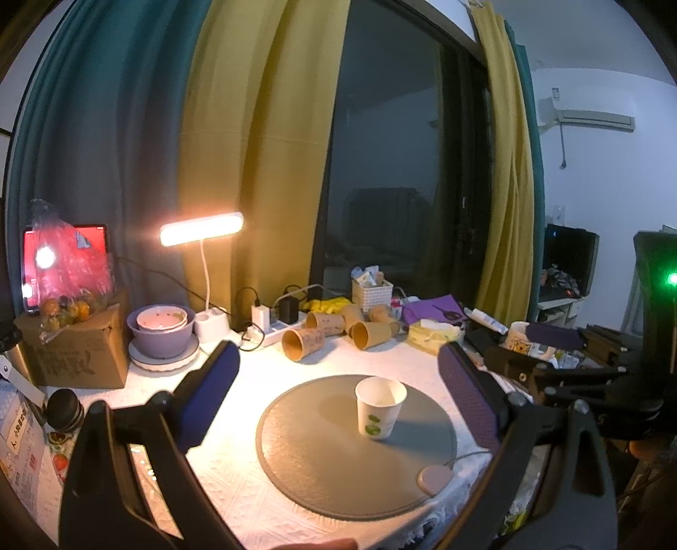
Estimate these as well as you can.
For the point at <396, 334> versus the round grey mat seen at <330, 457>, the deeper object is the point at <396, 334>.
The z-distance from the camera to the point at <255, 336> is 614 mm.
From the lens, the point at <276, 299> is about 675 mm away.
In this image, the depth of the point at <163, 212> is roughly 463 mm.
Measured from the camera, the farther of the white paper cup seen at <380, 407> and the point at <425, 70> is the point at <425, 70>.
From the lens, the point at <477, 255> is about 1232 mm away.
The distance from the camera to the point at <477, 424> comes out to 72 mm.
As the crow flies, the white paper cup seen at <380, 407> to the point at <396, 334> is 387 mm.
